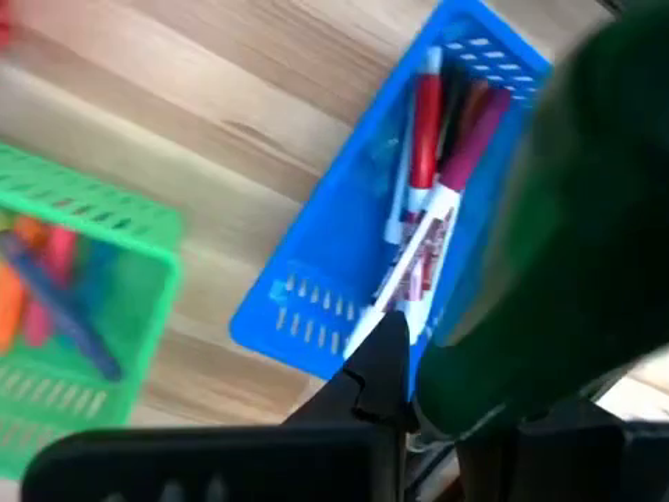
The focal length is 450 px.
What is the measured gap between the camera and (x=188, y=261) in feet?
0.786

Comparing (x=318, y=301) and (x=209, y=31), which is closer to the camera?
(x=209, y=31)

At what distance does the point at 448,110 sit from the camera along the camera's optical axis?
19.0cm

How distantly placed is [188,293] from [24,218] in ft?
0.259

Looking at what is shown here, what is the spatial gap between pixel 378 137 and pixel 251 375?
0.162 metres

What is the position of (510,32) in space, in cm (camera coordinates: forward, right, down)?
(13.5, 5.5, -6.8)

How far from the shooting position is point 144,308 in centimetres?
24.8

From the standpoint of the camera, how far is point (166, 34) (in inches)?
7.47

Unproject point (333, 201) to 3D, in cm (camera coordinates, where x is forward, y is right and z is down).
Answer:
(22.3, 0.1, -2.4)

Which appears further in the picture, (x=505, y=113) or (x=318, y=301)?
(x=318, y=301)

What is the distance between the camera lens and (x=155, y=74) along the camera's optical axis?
0.198 m

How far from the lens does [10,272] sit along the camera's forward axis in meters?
0.231

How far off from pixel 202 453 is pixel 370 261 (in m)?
0.204

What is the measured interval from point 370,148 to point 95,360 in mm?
174

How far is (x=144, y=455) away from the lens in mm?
38

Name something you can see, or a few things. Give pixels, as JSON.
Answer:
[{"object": "dark green marker", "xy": [586, 209]}]

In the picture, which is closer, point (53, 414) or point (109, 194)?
point (109, 194)

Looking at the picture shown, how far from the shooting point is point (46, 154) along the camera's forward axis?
0.699ft
